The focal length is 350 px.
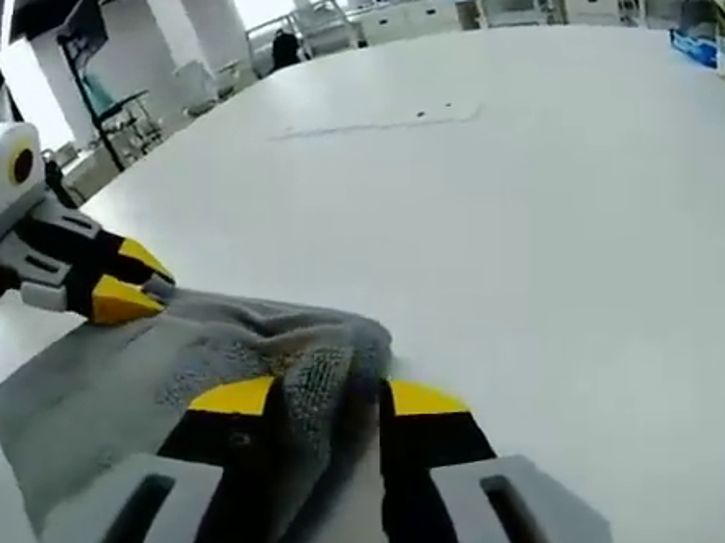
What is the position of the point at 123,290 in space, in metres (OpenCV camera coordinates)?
(-0.146, 0.016, 0.177)

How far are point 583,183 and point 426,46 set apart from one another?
2.032 feet

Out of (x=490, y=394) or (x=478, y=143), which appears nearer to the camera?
(x=490, y=394)

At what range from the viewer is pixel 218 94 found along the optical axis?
10.029 ft

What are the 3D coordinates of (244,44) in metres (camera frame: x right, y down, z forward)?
(-1.545, -3.069, 3.770)

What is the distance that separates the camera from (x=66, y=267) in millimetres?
157

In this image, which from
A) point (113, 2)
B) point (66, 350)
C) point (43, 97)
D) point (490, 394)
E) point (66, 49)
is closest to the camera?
point (490, 394)

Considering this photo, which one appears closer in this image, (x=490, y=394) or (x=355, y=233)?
(x=490, y=394)

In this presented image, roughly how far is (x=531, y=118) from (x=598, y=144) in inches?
3.18

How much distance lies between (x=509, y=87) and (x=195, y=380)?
430 millimetres

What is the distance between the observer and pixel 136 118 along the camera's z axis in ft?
6.034

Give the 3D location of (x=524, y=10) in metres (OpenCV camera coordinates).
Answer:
(1.207, -1.716, 1.688)

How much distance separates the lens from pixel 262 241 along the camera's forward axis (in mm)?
260

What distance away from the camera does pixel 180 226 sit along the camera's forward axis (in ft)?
1.066

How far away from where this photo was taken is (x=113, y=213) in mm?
445

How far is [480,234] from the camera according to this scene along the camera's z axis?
200mm

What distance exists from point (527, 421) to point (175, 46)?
5.057 m

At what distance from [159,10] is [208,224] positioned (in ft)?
16.189

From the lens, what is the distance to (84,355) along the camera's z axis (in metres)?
0.157

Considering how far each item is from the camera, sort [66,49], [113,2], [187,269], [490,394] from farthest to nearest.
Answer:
[113,2]
[66,49]
[187,269]
[490,394]

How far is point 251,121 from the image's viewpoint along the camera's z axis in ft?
1.820

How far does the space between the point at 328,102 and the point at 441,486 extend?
541 mm

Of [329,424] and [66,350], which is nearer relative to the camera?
[329,424]
